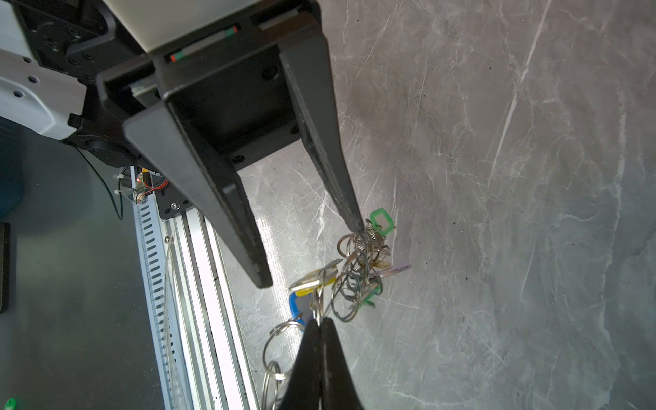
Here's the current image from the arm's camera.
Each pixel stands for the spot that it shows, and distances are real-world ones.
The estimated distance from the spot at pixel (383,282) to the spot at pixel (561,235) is 21.4 cm.
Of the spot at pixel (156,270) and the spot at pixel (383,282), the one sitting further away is the spot at pixel (156,270).
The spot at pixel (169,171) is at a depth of 8.8 cm.
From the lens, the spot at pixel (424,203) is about 30.8 cm away.
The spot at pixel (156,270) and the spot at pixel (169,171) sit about 36.0 cm from each other.
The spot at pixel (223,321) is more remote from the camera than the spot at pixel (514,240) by 5.1 cm.
